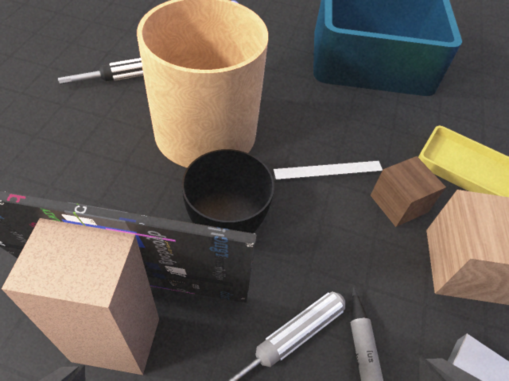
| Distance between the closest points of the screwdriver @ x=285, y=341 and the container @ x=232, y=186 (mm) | 63 |
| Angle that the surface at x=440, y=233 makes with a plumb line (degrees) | 0 |
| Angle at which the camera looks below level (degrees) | 53 |
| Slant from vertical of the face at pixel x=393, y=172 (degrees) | 89 |
